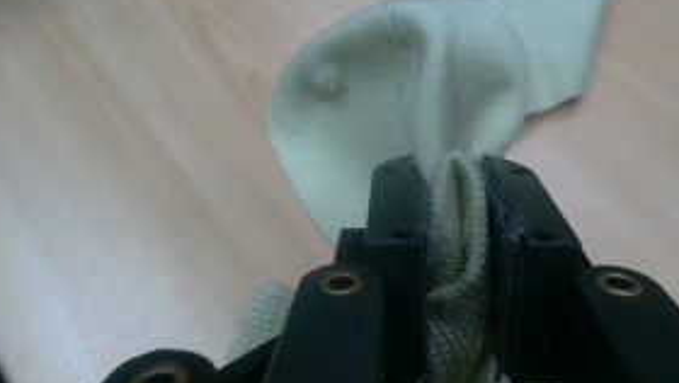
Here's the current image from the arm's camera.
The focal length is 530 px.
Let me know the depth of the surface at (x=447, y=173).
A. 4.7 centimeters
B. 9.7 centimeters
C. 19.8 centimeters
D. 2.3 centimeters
B
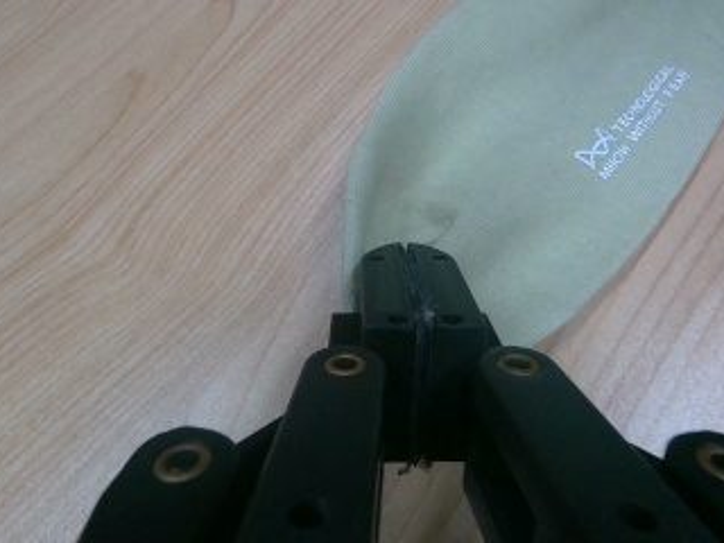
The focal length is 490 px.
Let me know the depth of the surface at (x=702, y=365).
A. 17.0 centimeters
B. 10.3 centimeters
B
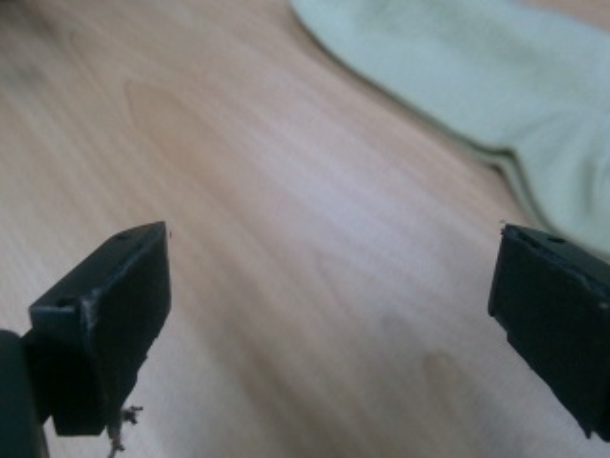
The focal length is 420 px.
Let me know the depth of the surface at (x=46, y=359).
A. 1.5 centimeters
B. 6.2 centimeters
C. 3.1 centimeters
B
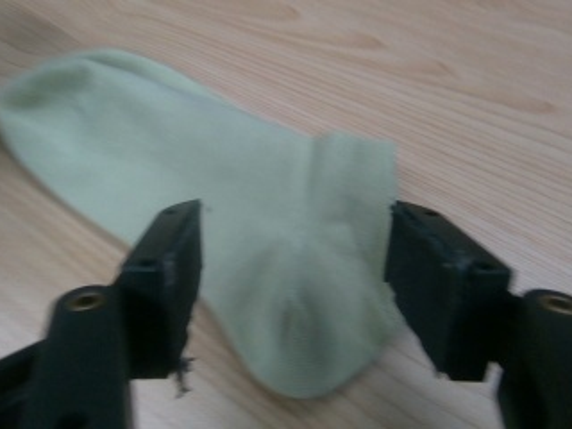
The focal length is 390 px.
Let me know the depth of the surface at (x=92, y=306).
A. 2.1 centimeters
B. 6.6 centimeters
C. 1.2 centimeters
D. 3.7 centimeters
B
